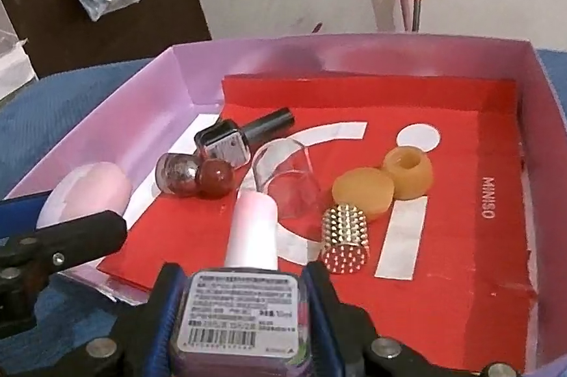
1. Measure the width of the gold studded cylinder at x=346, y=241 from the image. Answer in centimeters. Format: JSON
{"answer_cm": 2.5}
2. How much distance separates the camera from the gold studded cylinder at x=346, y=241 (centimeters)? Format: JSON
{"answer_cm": 19.8}
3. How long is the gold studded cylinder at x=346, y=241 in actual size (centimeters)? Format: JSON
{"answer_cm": 3.8}
